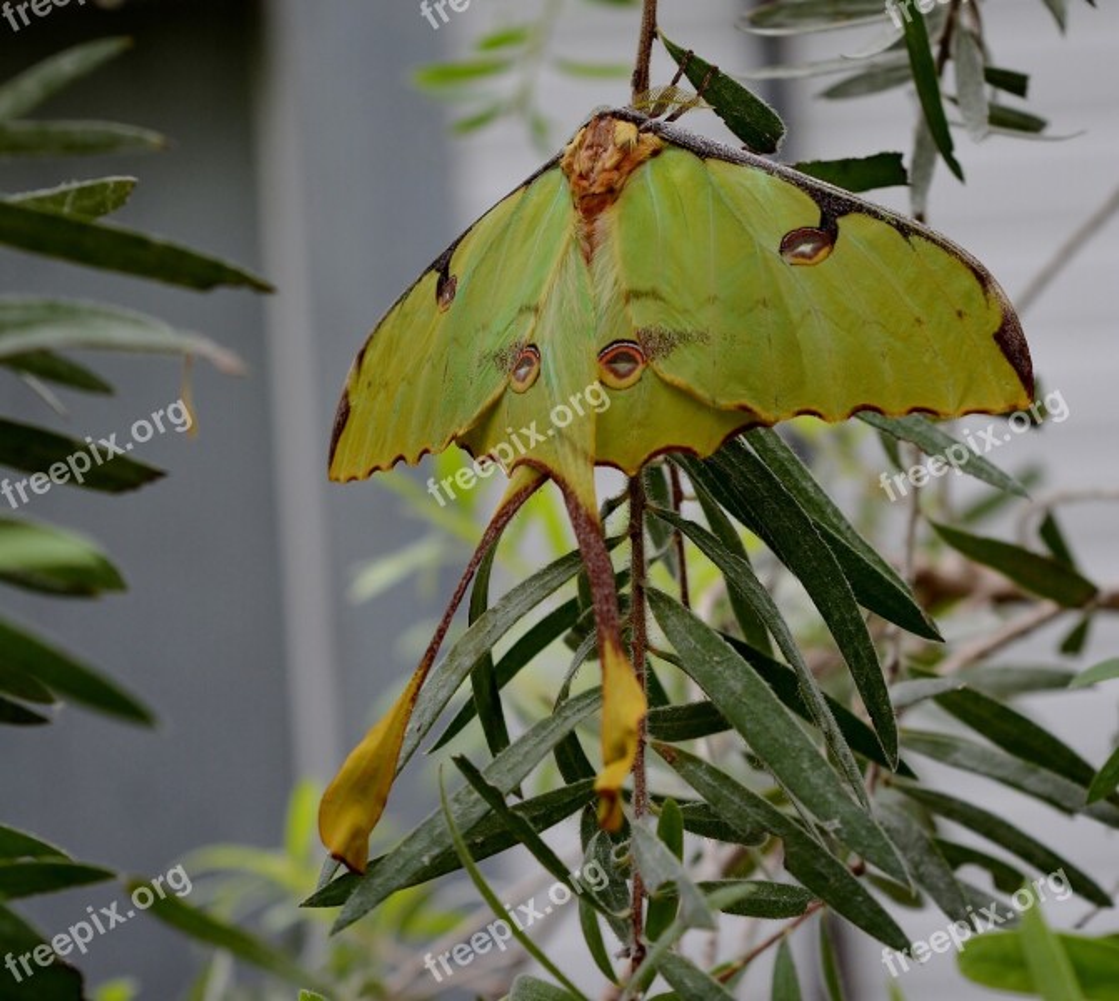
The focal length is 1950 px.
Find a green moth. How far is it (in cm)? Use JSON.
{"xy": [661, 349], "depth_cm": 31.3}
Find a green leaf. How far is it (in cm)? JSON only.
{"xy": [804, 561], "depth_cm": 34.1}
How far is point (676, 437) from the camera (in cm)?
31.2
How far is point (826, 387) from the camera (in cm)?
31.0
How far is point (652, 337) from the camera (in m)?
0.313
